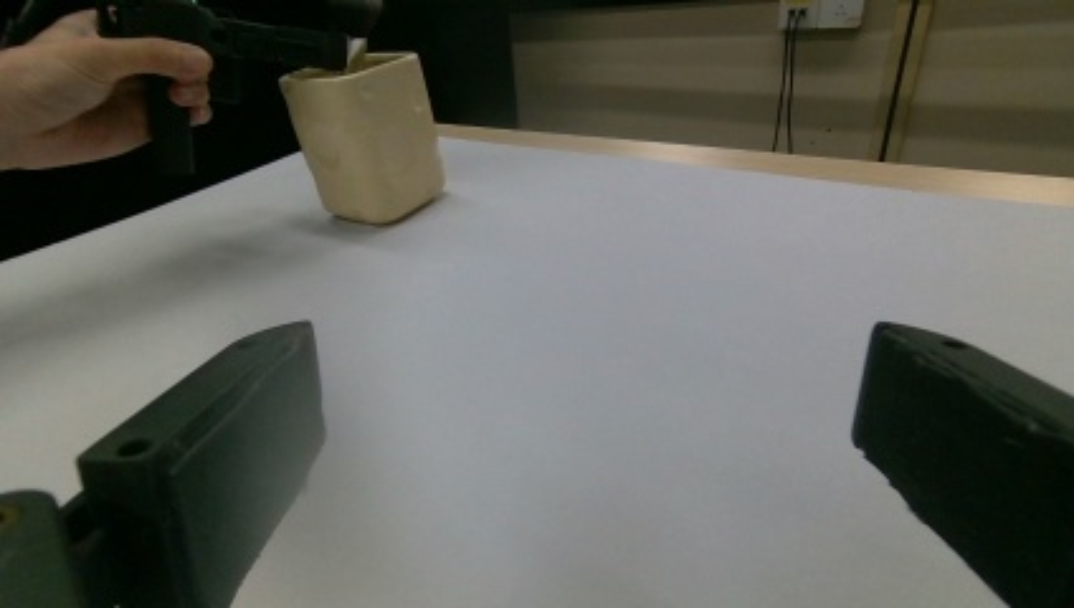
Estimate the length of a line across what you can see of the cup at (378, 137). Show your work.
Actual size ≈ 9.6 cm
Opposite edges: (305, 156), (433, 124)
Apparent size = √((433 − 305)² + (156 − 124)²) = 132 px
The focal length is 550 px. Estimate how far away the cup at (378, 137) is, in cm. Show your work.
Depth = focal length × actual size ÷ apparent size = 550 × 9.6 ÷ 132 = 40.0 cm
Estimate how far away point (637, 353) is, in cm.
25.2
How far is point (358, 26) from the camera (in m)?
0.379
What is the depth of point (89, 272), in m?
0.418
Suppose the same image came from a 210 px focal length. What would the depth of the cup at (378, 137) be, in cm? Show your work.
Depth = focal length × actual size ÷ apparent size = 210 × 9.6 ÷ 132 = 15.3 cm
